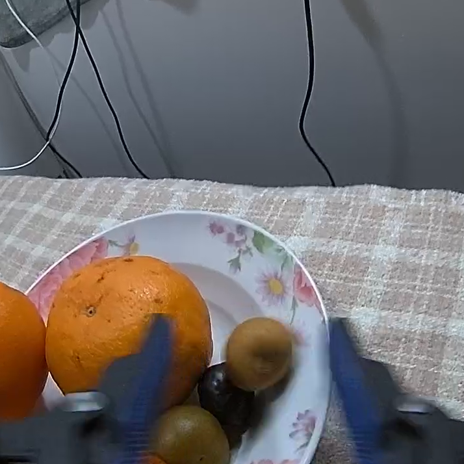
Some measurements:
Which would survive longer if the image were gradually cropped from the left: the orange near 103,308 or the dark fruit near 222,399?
the dark fruit

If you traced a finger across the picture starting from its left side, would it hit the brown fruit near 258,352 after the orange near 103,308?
yes

